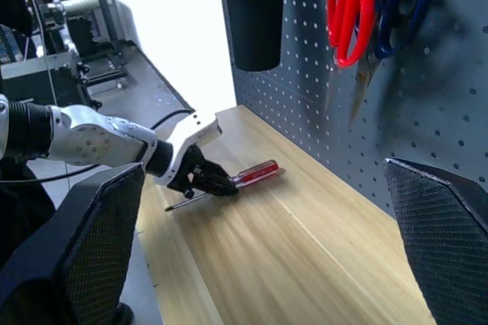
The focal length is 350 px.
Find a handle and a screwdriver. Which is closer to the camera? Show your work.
Handle: pixel (392, 18), depth: about 30.1 cm
Screwdriver: pixel (259, 172), depth: about 54.1 cm
Comparison: 30.1 < 54.1
Closer: handle
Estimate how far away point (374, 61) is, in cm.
34.5
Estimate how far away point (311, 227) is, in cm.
44.4
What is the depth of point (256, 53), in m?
0.460
